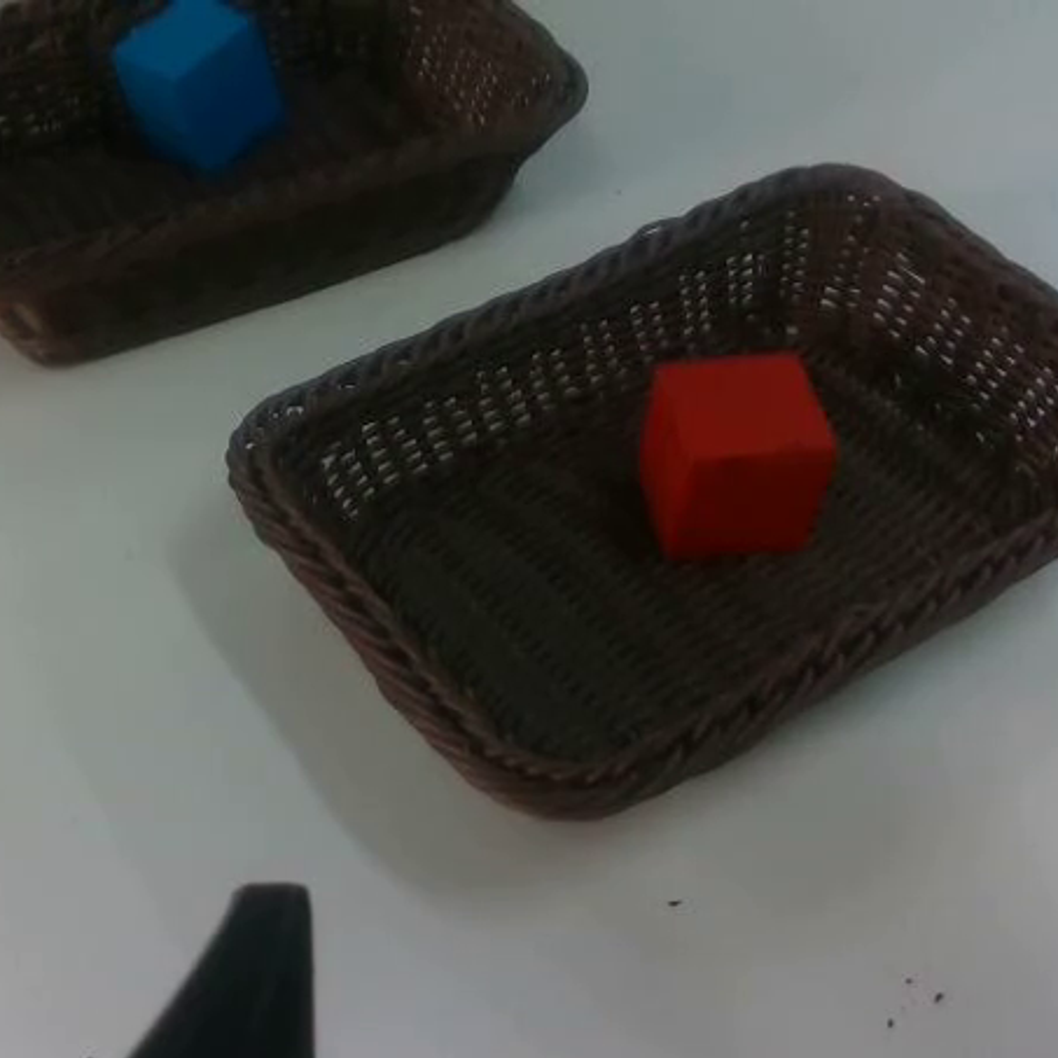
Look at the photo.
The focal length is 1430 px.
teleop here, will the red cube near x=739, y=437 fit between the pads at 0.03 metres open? no
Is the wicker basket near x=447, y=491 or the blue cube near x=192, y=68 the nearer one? the wicker basket
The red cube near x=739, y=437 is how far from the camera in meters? 0.473 metres
